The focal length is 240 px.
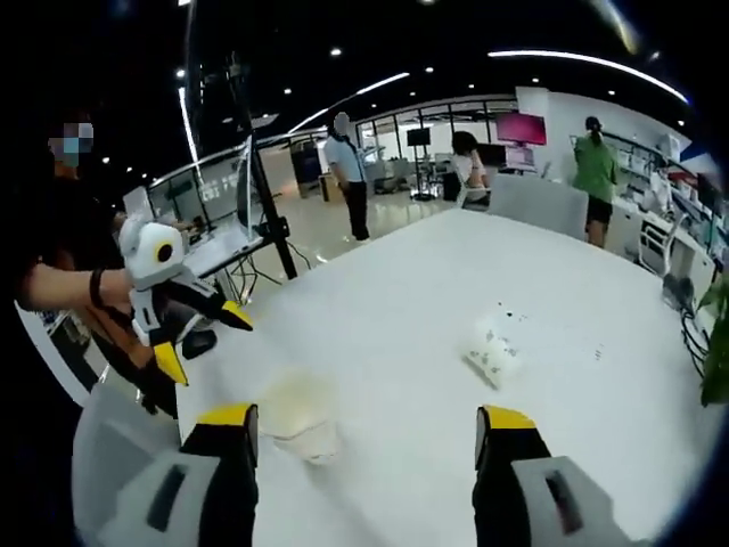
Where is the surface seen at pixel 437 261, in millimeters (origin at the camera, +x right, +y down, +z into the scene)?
(189, -81, 608)

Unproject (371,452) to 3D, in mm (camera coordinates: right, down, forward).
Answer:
(7, 192, 238)

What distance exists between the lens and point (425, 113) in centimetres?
422.1

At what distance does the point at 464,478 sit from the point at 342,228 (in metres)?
3.358

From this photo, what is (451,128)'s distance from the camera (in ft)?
13.255

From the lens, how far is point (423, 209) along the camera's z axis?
3571mm

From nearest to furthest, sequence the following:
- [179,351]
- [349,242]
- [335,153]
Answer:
1. [179,351]
2. [335,153]
3. [349,242]

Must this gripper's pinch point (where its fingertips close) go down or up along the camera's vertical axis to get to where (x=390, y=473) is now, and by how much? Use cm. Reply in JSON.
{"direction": "down", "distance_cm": 15.0}

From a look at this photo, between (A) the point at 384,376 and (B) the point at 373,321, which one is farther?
(B) the point at 373,321

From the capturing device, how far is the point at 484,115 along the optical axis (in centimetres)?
339.5

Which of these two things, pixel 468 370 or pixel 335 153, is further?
pixel 335 153

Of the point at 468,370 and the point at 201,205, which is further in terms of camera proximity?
the point at 201,205

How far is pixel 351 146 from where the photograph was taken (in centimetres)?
211.7

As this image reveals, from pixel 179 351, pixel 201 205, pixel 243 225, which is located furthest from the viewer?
pixel 201 205

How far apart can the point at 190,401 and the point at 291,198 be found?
5.817 m

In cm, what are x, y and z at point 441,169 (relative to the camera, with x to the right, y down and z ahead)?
(144.6, -236.4, 400.2)

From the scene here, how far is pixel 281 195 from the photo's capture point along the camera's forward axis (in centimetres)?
521.5

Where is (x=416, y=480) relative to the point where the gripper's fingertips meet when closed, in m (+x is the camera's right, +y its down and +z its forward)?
(0.044, 0.153, 0.072)

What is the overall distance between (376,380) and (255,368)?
217 mm

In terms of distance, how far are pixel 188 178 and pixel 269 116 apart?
7.366 feet

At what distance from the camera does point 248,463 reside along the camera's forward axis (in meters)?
0.061

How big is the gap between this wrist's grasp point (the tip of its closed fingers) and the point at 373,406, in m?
0.195

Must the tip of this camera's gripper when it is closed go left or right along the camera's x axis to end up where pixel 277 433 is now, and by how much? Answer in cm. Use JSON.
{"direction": "left", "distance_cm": 9.0}

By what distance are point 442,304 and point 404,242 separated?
1.148 ft

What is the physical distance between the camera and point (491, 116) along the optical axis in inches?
129.94

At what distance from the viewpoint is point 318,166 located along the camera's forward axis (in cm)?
514.6

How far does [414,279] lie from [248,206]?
40.9 cm
